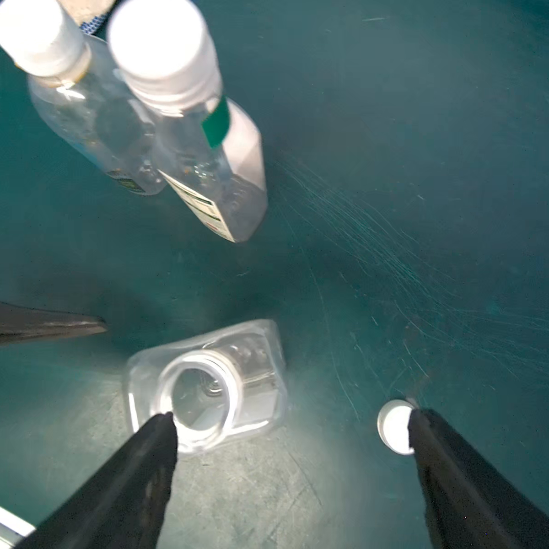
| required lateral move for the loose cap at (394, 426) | Right |
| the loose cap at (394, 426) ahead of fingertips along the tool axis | 125 mm |
